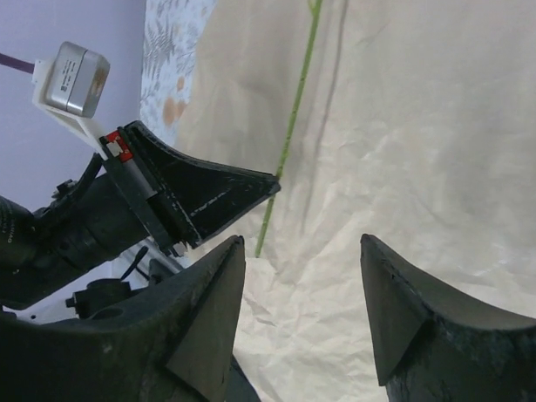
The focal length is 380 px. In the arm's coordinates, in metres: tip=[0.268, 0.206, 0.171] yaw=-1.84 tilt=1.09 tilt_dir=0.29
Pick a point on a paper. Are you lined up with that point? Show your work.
Paper: pixel (481, 148)
Where the gripper would land, going straight down: (469, 217)
Gap right in the picture ≈ 0.009 m
Gap up in the picture ≈ 0.047 m
Picture right, in the arm's axes = (cos(yaw), sin(yaw)) = (cos(-1.84), sin(-1.84)) = (-0.266, -0.964)
Picture up, in the arm's axes = (-sin(yaw), cos(yaw)) = (0.964, -0.266)
Move = gap right × picture right + gap up × picture up = 0.009 × (-0.266, -0.964) + 0.047 × (0.964, -0.266) = (0.043, -0.021) m
Target = tip + move = (0.268, 0.206) + (0.043, -0.021) = (0.311, 0.185) m
Length of the move = √(0.043² + (-0.021)²) = 0.048 m
Lined up (within 0.02 m)? 0.048 ≥ 0.02, so no
